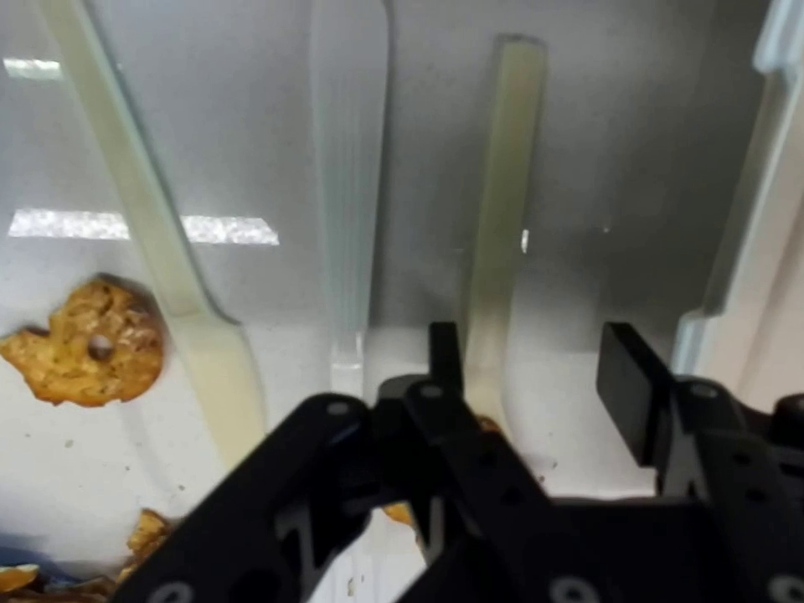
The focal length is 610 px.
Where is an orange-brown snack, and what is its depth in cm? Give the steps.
Location: (86, 365)
Edge pixels: (59, 308), (119, 399)
Span in pixels = √((119 - 59)² + (399 - 308)²) = 109 px
Real span ≈ 2.8 cm
Depth = focal length × real span / span in pixels = 610 × 2.8 / 109 = 15.7 cm
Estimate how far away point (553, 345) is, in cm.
17.8
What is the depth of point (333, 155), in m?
0.15
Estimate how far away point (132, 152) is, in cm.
14.2
